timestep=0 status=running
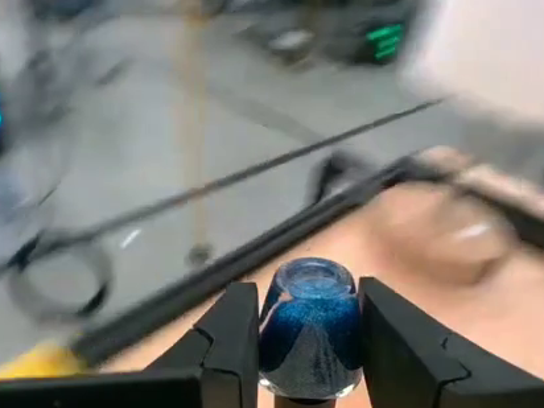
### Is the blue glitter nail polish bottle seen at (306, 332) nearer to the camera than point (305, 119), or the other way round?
the blue glitter nail polish bottle seen at (306, 332)

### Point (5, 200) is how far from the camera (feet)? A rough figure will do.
around 6 feet

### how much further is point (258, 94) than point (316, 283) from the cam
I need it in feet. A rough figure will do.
around 10 feet

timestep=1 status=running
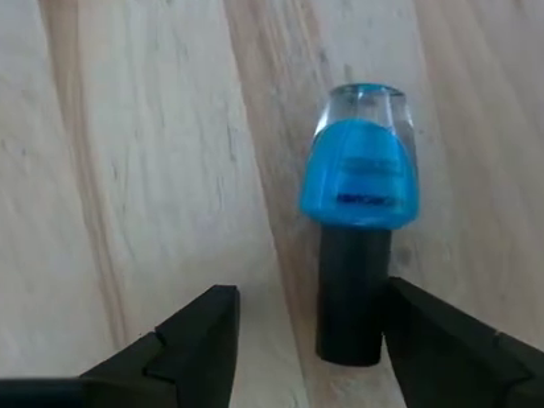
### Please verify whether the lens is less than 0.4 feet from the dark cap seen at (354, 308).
yep

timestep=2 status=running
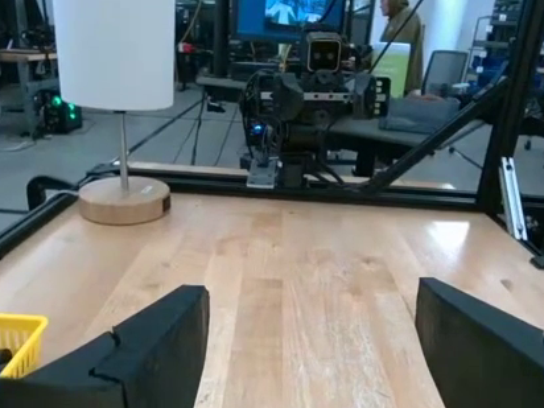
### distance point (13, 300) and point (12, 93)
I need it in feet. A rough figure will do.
around 14 feet

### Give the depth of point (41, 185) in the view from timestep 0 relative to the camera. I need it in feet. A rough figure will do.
around 6 feet

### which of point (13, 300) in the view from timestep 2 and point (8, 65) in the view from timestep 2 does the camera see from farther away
point (8, 65) in the view from timestep 2

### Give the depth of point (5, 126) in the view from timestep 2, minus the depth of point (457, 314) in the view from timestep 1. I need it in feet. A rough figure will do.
13 feet

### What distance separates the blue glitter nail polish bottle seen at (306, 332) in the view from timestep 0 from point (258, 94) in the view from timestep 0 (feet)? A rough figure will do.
around 11 feet

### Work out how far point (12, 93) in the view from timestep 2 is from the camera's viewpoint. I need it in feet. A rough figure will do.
around 13 feet

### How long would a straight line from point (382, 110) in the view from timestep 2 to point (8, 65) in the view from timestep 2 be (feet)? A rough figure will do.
around 14 feet

